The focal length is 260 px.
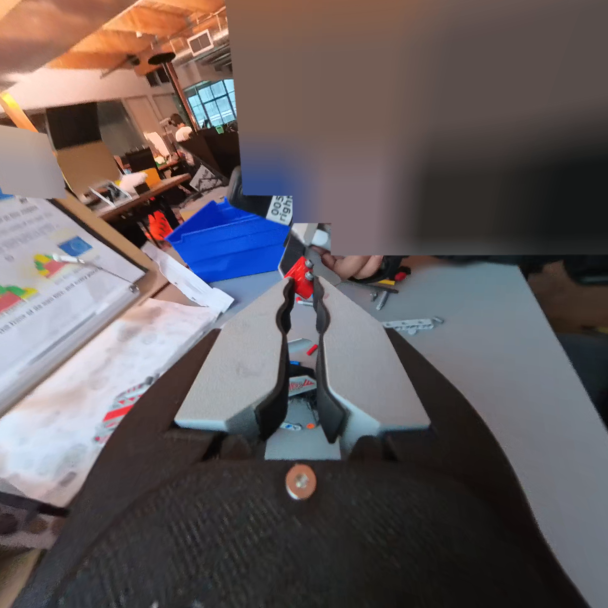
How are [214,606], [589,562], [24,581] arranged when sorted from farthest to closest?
[24,581] > [589,562] > [214,606]

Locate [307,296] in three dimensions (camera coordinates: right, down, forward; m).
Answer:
(0.002, -0.004, 0.138)

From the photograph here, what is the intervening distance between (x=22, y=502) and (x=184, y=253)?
353 millimetres

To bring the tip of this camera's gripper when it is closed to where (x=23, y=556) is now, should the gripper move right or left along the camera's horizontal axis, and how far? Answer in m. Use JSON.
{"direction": "left", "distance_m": 0.208}

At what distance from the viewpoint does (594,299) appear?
1.03m

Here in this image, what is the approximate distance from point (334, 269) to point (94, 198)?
7.066 ft

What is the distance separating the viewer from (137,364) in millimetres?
315

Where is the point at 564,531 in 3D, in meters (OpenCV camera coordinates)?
(0.141, 0.123, 0.138)

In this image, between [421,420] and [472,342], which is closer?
[421,420]

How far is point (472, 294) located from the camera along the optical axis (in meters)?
0.29

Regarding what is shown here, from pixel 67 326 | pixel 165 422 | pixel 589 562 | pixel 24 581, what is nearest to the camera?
pixel 165 422

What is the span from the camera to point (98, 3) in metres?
3.47

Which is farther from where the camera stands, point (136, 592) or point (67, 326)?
point (67, 326)

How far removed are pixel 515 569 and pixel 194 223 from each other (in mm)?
563

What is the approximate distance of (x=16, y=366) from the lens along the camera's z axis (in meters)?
0.26

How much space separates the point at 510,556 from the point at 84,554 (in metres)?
0.07

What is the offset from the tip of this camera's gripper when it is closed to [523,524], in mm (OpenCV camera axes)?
(41, 56, -105)

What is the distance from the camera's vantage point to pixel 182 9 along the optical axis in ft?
15.77

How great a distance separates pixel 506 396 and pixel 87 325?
42.7 cm

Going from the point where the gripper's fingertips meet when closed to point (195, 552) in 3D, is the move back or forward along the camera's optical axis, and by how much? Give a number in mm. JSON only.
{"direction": "back", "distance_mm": 111}

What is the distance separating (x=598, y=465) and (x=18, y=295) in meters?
0.53

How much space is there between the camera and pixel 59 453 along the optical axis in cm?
24.5

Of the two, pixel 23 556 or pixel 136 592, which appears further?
pixel 23 556

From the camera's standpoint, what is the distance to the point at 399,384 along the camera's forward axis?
74 mm

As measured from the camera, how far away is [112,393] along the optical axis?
28.7 cm

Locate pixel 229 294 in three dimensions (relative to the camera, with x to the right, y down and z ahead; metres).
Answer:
(-0.126, -0.016, 0.432)

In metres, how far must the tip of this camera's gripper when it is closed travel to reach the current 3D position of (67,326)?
0.32
